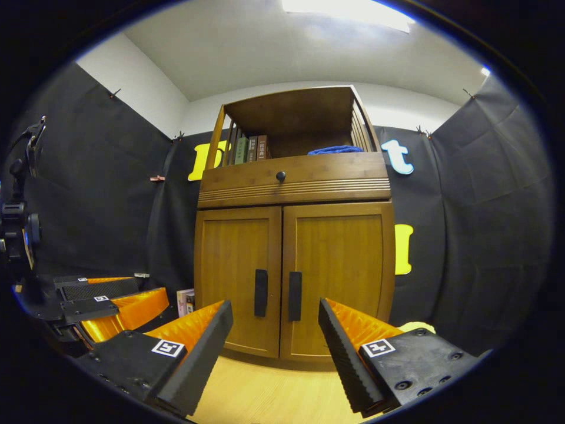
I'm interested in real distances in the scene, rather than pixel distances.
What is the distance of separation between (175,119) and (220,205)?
1926mm

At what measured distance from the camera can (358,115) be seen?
0.636 m

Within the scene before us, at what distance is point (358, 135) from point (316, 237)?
0.557 meters

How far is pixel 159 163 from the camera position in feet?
3.383

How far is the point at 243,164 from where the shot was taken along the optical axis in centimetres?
54.0

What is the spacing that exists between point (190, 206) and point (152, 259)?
42.3cm

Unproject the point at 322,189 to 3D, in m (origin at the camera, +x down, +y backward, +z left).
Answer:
(-0.063, -0.458, -0.101)

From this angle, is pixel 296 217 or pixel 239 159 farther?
pixel 239 159

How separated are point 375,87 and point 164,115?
2.372 meters

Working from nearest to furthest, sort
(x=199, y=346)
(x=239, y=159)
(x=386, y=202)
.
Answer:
(x=199, y=346)
(x=386, y=202)
(x=239, y=159)

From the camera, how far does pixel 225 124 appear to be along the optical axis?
1168 millimetres

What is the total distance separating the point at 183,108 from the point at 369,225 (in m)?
2.477

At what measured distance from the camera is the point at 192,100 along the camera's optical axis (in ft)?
6.315

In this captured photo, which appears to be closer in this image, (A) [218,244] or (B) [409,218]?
(A) [218,244]

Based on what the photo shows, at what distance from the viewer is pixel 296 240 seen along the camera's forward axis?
1.460 ft

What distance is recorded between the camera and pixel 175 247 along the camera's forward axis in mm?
932

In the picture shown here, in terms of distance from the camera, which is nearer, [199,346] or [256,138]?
[199,346]

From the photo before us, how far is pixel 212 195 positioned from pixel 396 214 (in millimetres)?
938

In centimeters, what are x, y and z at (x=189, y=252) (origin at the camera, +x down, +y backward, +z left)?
(25.2, -91.7, 50.6)

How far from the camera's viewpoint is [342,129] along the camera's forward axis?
0.861 metres

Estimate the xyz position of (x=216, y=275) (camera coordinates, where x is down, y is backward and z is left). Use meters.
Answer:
(0.198, -0.470, 0.182)

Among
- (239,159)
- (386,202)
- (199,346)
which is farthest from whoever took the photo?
(239,159)

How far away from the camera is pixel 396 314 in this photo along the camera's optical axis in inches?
31.15
